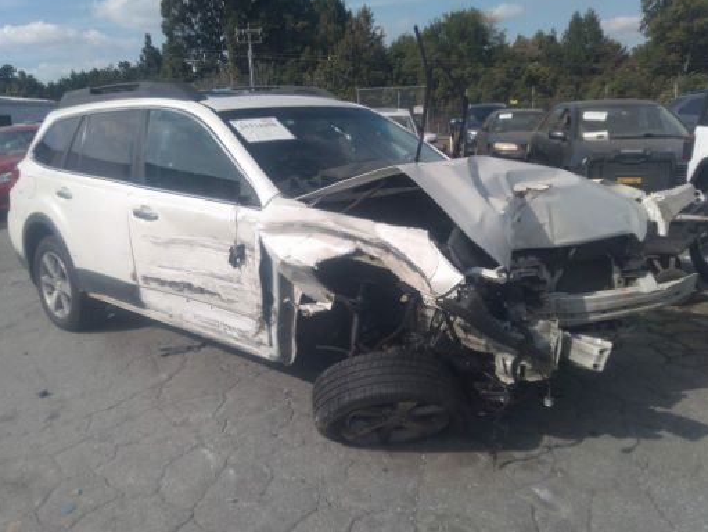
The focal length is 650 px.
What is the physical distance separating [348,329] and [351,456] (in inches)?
27.9

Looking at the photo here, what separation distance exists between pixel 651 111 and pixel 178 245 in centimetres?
771

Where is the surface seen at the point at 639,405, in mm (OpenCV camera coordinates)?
(1668, 816, 3864)

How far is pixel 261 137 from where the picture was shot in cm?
413

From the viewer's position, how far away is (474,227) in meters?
3.20

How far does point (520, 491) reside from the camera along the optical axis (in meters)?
3.10

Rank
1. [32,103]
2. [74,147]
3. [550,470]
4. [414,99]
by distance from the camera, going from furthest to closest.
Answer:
[32,103] > [414,99] > [74,147] > [550,470]

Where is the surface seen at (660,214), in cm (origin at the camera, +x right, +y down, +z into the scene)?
(174, -29, 379)

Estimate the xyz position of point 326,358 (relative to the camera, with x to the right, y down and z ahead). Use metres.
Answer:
(-0.18, 0.60, 4.20)

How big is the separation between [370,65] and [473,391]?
46870 millimetres

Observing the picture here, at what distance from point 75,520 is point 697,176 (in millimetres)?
5734

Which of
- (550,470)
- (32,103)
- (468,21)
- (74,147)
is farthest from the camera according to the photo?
(468,21)

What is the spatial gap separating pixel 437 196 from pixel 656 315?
2963mm

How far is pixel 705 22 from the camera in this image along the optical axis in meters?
44.4

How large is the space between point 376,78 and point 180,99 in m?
45.6

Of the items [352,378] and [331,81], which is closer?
[352,378]

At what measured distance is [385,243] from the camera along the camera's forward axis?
124 inches

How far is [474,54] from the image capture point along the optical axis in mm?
56014

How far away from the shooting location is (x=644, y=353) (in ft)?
15.0

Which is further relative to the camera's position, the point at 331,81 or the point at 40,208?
the point at 331,81

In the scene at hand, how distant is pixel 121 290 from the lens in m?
4.67

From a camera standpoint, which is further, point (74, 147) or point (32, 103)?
point (32, 103)

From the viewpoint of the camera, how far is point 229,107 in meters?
4.32
